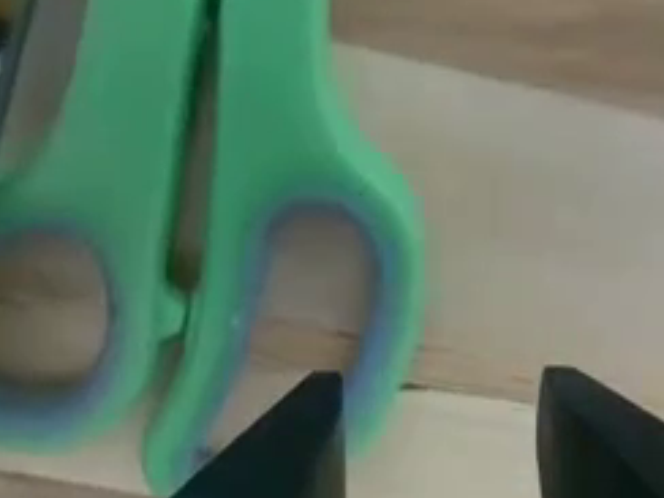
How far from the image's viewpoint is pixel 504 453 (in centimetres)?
15.2

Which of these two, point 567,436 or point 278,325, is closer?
point 567,436

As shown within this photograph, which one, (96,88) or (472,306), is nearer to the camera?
(96,88)

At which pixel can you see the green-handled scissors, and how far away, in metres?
(251, 129), 0.111 metres

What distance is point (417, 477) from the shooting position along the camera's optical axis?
0.156 m

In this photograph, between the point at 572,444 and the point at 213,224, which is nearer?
the point at 572,444

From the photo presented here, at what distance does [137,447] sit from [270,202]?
5.7 centimetres

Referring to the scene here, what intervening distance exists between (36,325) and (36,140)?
2.9cm

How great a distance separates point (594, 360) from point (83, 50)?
0.089 meters

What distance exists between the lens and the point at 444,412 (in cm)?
14.7

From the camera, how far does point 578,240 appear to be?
0.421 feet

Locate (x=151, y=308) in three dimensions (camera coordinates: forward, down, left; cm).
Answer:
(12.2, 0.8, 2.5)

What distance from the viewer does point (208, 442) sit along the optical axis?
0.139 metres

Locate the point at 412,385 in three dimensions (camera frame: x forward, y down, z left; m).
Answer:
(0.144, 0.022, -0.013)

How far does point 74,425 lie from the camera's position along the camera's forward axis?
0.434 ft

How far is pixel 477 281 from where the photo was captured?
13.3 cm

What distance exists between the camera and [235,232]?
118 millimetres

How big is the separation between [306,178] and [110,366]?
4.0 cm
